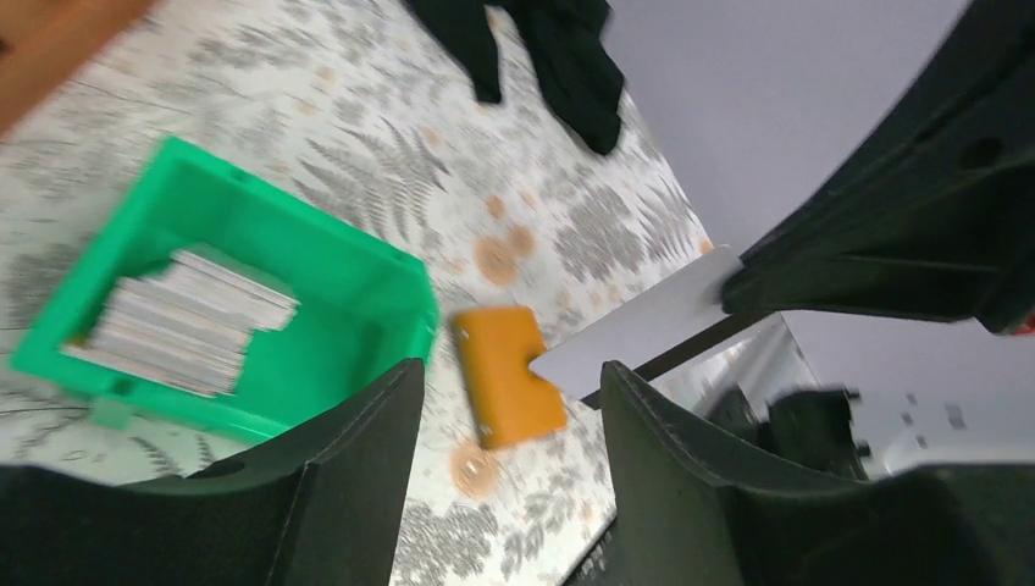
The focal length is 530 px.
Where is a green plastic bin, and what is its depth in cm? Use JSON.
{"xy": [364, 322], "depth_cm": 35.6}
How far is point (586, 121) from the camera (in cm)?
58.7
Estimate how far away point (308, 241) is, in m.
0.289
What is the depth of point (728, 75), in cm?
67.3
